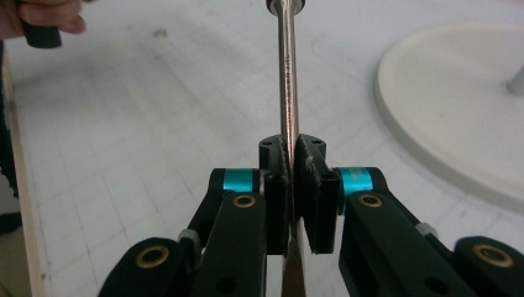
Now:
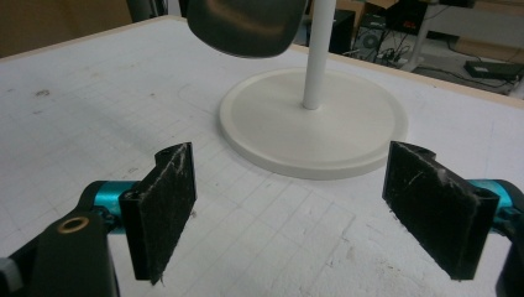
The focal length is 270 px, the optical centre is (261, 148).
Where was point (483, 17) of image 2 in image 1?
out of view
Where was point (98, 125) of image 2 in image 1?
[222, 82]
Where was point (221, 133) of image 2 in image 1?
[379, 114]
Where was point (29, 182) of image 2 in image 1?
[159, 148]
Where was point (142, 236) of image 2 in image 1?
on the gripper
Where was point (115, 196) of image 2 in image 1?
on the gripper
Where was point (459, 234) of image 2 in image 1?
on the gripper
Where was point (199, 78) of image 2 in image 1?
[336, 26]
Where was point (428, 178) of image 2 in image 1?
on the gripper
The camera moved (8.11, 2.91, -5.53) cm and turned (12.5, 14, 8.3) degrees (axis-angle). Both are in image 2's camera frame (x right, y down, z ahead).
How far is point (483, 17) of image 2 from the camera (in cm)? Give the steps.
Same point in image 1: out of view, so can't triangulate
Depth by eye ≈ 146.2 cm
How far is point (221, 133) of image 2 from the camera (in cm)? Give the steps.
Same point in image 1: (379, 114)
Lens distortion: small
With the camera's turn undone = (379, 114) rotated by (-12.5, -14, -8.3) degrees = (305, 163)
Parallax in x = 305 - 221 = 84 px
Pixels from centre = 305 - 261 = 44 px
Depth = (focal length * move right - pixels from centre * move ahead) / parallax = (270 * 8.11 - 44 * (-5.53)) / 84 = (2189.7 - (-243.32)) / 84 = 2433.02 / 84 = 29.0 cm
